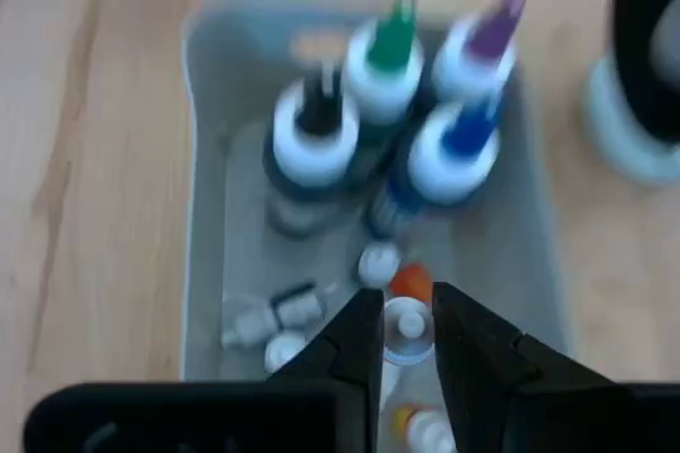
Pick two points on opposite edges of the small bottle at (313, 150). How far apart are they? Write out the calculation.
Physical span: about 2.8 cm
Edge pixels: (269, 141), (350, 158)
Span in the image = sqrt((350 - 269)^2 + (158 - 141)^2) = 83 px
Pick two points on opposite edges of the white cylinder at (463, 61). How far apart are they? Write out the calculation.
Physical span: about 2.6 cm
Edge pixels: (441, 49), (503, 84)
Span in the image = sqrt((503 - 441)^2 + (84 - 49)^2) = 71 px
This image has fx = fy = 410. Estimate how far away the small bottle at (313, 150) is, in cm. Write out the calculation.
Distance from the camera = focal length * physical span / span in the image = 410 * 2.8 / 83 = 13.8 cm
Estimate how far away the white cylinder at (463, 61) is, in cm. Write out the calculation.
Distance from the camera = focal length * physical span / span in the image = 410 * 2.6 / 71 = 15.0 cm
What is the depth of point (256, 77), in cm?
19.2
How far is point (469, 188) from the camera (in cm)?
14.5
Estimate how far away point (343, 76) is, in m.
0.138
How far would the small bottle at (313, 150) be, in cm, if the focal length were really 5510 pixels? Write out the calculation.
Distance from the camera = focal length * physical span / span in the image = 5510 * 2.8 / 83 = 185.9 cm
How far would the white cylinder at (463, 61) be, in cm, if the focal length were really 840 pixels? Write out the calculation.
Distance from the camera = focal length * physical span / span in the image = 840 * 2.6 / 71 = 30.8 cm
